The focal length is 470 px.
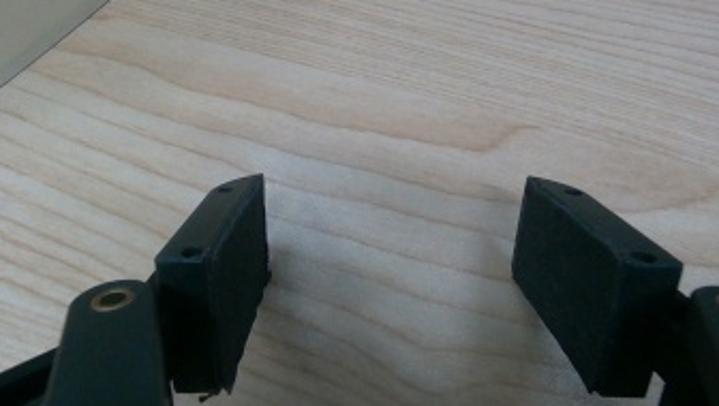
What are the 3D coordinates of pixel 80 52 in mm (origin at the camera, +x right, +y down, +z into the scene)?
(-87, -47, 141)

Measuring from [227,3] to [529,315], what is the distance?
0.132 m

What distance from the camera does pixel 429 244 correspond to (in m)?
0.112

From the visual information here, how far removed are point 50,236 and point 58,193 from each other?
1.2 cm

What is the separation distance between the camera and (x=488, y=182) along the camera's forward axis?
0.120 meters

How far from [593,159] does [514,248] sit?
38 millimetres

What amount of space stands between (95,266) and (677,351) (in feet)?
0.375

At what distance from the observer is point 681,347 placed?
0.065 metres

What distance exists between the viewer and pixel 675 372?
0.066 meters

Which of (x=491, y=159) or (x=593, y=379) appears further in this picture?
(x=491, y=159)

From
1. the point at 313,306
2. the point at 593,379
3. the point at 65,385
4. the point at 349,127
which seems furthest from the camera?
the point at 349,127

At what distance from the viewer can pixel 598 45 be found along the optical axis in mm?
144

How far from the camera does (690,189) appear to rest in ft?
0.395

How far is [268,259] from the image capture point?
109 mm

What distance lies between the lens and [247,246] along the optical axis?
0.264 ft

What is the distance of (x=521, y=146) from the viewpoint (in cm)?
12.6

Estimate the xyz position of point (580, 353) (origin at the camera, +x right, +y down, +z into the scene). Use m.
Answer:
(0.035, 0.024, 0.075)

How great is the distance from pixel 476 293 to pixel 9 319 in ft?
0.343

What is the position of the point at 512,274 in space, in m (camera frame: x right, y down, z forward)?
(0.035, 0.016, 0.109)

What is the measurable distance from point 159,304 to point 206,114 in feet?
0.253

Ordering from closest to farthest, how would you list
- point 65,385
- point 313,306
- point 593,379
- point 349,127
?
point 65,385 → point 593,379 → point 313,306 → point 349,127

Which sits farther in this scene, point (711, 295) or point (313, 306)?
point (313, 306)

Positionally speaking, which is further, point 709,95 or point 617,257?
point 709,95
